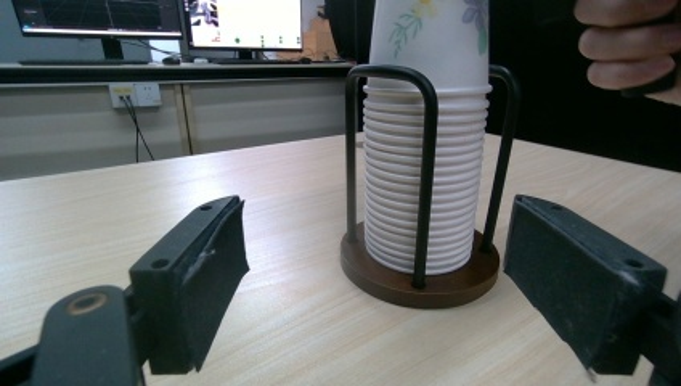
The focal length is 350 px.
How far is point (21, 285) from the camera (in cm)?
21.7
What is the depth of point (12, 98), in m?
1.147
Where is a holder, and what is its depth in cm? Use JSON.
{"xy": [452, 288], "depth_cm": 19.9}
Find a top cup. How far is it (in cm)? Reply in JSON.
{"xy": [429, 36], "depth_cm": 16.9}
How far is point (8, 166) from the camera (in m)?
1.192
